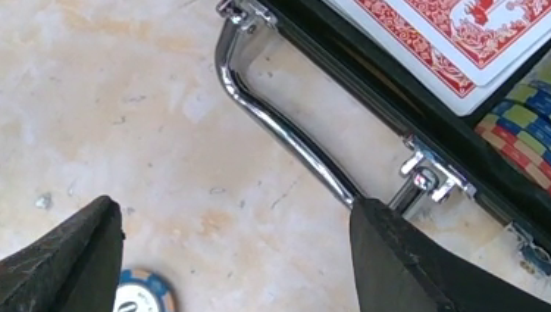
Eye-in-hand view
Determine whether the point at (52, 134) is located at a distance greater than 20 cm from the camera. Yes.
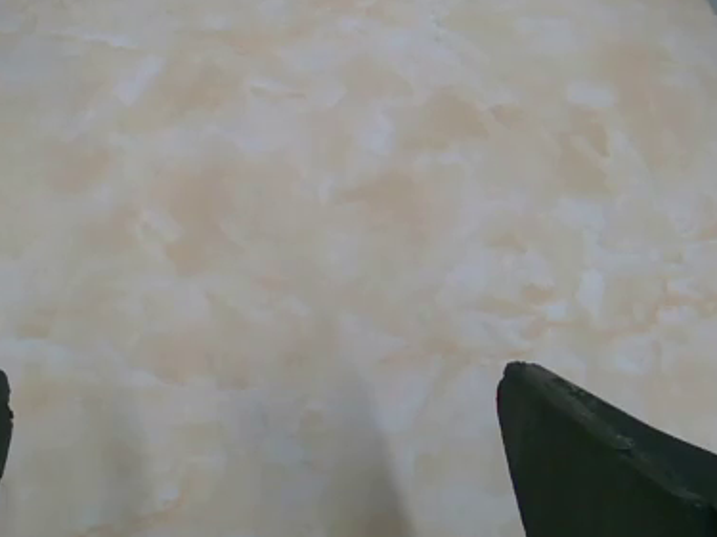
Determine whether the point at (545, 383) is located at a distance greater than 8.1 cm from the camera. Yes.
